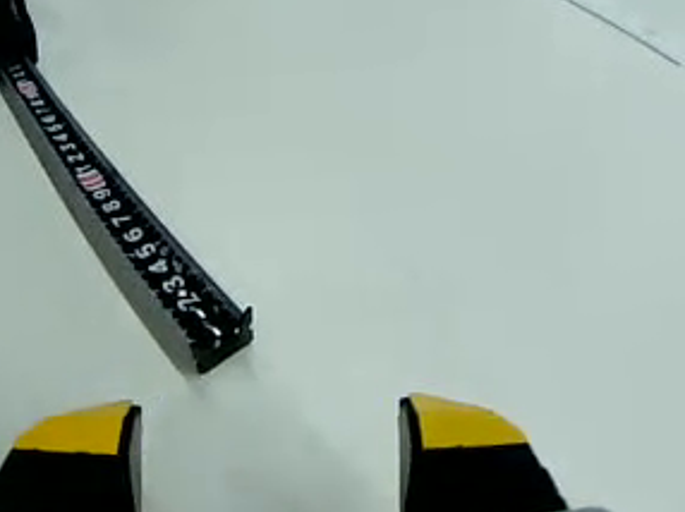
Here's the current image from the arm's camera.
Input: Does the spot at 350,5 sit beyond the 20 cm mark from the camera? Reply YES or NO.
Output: YES
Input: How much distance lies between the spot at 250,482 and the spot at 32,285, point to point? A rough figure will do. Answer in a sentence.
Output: distance from the spot at 250,482 to the spot at 32,285 is roughly 12 cm
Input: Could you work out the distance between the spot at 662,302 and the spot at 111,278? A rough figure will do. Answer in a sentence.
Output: In the real scene, the spot at 662,302 and the spot at 111,278 are separated by 25 cm, point to point.
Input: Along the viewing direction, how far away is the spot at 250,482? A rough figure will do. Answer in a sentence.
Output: Relative to the camera, the spot at 250,482 sits at a depth of 16 cm.
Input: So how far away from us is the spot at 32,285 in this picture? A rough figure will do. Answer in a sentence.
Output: The spot at 32,285 sits 18 cm from the camera.
